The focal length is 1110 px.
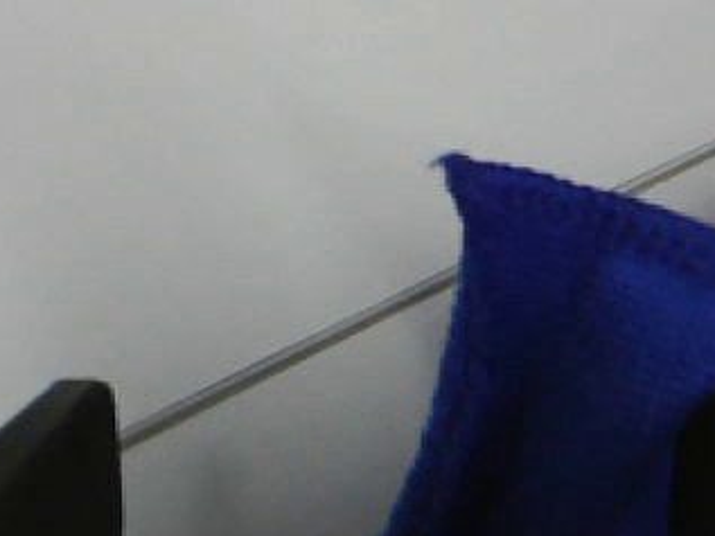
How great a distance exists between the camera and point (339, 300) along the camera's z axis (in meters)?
0.22

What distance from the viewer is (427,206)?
229 mm

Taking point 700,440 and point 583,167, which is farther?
point 583,167

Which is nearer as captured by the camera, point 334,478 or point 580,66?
point 334,478

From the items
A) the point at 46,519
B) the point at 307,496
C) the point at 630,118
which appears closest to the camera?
the point at 46,519

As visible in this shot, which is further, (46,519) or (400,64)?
(400,64)

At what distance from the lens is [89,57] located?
24.4 centimetres

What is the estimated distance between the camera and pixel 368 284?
0.721 ft

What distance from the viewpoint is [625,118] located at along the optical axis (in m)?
0.24

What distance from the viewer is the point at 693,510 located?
116 millimetres

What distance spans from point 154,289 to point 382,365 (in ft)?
0.15

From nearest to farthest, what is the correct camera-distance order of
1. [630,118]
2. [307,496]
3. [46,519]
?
[46,519]
[307,496]
[630,118]

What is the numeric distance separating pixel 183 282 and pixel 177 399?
0.078 feet

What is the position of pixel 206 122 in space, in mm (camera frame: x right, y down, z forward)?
(-32, -31, 237)

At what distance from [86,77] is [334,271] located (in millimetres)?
72

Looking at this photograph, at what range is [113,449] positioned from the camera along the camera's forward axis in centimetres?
12.1

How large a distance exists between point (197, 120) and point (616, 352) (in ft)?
0.47

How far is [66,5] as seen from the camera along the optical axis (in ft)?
0.82

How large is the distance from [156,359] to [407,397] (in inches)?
1.86

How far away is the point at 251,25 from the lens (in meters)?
0.25

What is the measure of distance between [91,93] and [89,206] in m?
0.03

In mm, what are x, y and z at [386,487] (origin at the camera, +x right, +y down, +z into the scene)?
(5, 39, 201)

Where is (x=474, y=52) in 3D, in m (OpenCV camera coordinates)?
(0.027, -0.049, 0.248)
